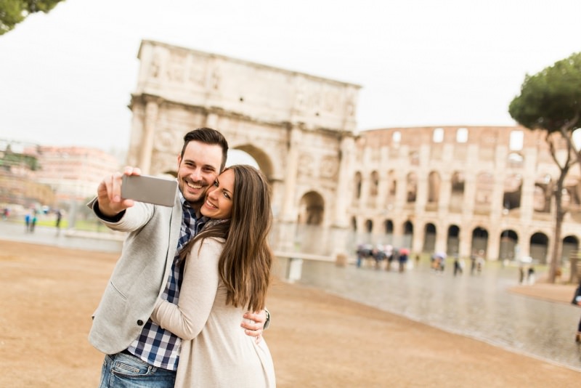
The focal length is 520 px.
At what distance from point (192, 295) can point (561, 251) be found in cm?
4881

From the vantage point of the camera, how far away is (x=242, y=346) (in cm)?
180

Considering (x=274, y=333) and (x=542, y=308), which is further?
(x=542, y=308)

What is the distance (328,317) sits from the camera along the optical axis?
8570 mm

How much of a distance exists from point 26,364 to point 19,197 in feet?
86.2

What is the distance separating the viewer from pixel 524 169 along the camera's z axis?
4344 centimetres

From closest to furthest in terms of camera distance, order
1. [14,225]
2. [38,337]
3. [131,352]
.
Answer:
[131,352] < [38,337] < [14,225]

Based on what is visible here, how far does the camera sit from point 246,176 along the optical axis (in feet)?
5.96

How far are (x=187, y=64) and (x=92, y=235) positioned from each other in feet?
32.6

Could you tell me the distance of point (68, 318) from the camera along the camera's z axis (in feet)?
20.1

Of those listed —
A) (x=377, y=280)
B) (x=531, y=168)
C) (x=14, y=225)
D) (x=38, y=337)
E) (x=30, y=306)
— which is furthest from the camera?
(x=531, y=168)

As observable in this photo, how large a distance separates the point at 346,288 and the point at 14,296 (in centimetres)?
893

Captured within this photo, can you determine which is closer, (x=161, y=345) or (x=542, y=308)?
(x=161, y=345)

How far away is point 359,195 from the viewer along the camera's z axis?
52875mm

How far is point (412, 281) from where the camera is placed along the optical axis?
18.6m

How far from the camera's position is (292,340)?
6391 millimetres

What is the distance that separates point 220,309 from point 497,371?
16.4 feet

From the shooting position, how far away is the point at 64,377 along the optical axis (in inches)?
159

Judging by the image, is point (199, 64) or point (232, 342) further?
point (199, 64)

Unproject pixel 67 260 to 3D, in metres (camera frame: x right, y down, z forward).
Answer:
(-5.48, 1.64, 12.76)

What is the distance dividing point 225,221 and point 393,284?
15550 mm

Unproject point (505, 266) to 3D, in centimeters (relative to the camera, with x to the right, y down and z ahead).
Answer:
(1583, 533, 3822)

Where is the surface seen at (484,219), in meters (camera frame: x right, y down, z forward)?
(16.54, 2.14, 44.28)
